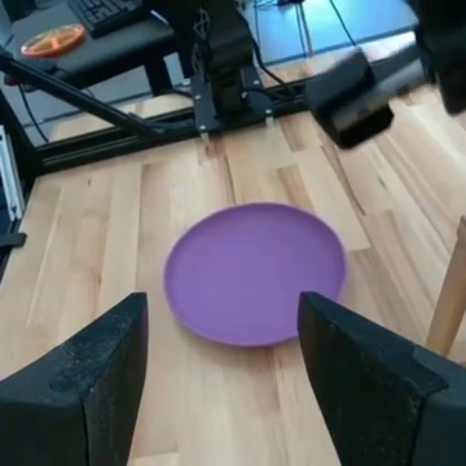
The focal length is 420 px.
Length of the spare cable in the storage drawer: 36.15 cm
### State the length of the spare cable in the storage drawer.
The spare cable in the storage drawer is 36.15 cm long.

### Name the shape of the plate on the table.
Round

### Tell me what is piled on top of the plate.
Nothing, the plate is empty.

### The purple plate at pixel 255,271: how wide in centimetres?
About 19.8 centimetres.

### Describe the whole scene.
A purple plate lies on a light wooden tabletop, with two dark gripper fingers reaching in from the bottom of the view. Behind it are a black metal frame with cables and a dark surface holding a keyboard and an orange round object. Another dark piece of equipment hangs in at the upper right.

